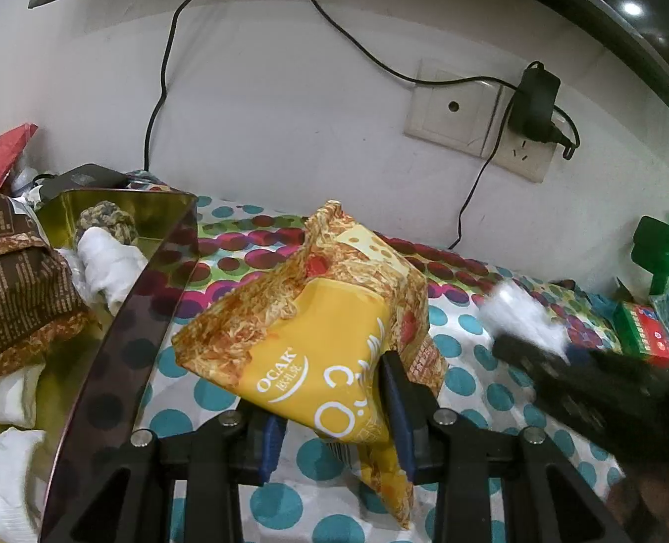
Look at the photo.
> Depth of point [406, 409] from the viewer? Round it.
~8 centimeters
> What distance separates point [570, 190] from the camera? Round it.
~27 centimeters
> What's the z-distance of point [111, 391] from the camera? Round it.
~10 centimeters
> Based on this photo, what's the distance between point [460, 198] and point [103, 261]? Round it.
~33 centimeters
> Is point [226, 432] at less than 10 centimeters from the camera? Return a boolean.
True
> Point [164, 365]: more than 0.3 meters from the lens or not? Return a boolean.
False
